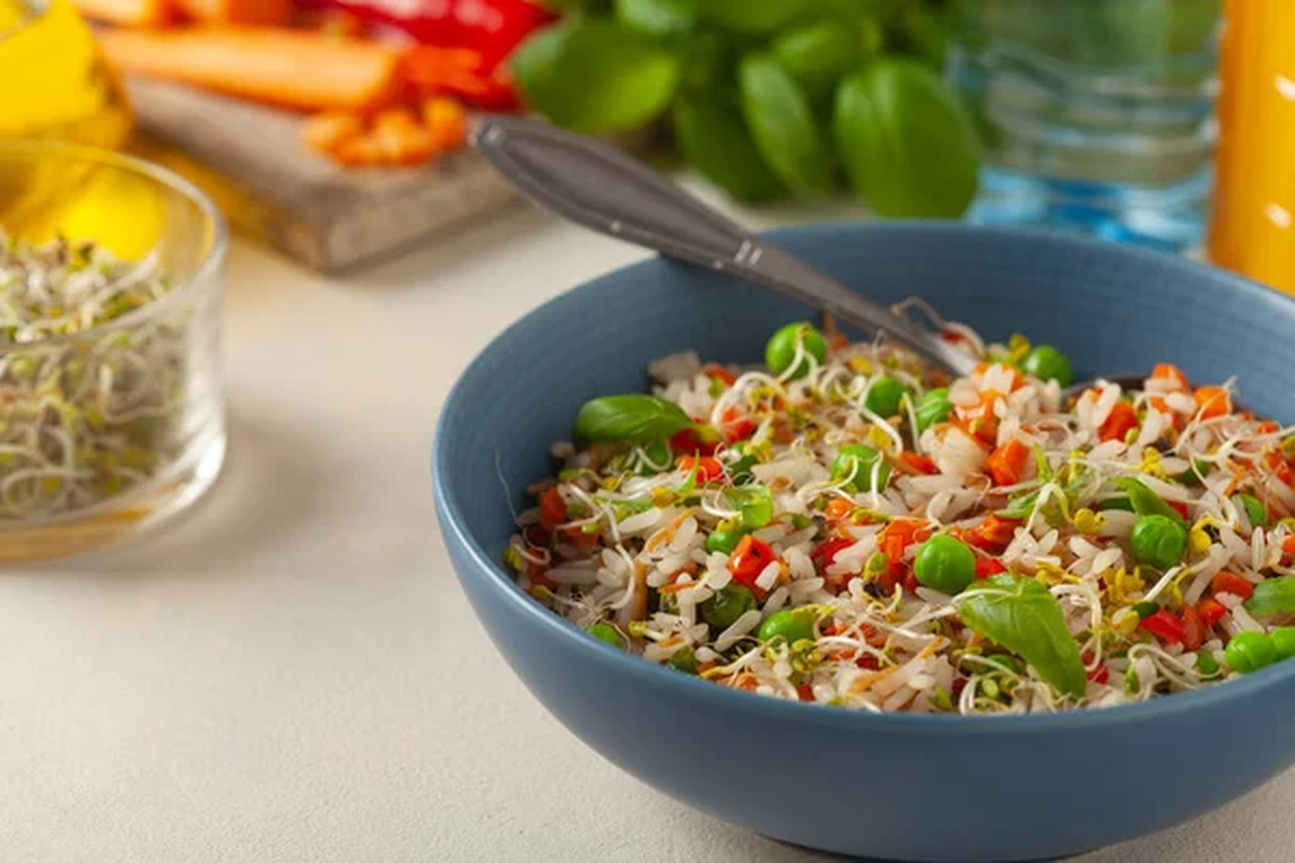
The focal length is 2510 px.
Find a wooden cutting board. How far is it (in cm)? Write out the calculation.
Pixel: (305, 180)
Edges: (141, 128), (495, 210)
Span in pixels = √((495 - 141)² + (210 - 128)²) = 363 px
True span ≈ 9.4 cm
Distance = focal length · true span / span in pixels = 2510 · 9.4 / 363 = 65.0 cm
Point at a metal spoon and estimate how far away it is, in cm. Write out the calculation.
Pixel: (687, 227)
Edges: (473, 130), (1127, 389)
Span in pixels = √((1127 - 473)² + (389 - 130)²) = 703 px
True span ≈ 15.1 cm
Distance = focal length · true span / span in pixels = 2510 · 15.1 / 703 = 53.9 cm
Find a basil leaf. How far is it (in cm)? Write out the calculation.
Pixel: (596, 76)
Edges: (512, 65), (676, 85)
Span in pixels = √((676 - 512)² + (85 - 65)²) = 165 px
True span ≈ 4.2 cm
Distance = focal length · true span / span in pixels = 2510 · 4.2 / 165 = 63.9 cm
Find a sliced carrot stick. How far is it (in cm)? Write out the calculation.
Pixel: (264, 65)
Edges: (102, 44), (398, 80)
Span in pixels = √((398 - 102)² + (80 - 44)²) = 298 px
True span ≈ 8.1 cm
Distance = focal length · true span / span in pixels = 2510 · 8.1 / 298 = 68.2 cm
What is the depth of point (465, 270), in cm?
64.0
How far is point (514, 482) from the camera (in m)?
0.502
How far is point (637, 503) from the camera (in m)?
0.484
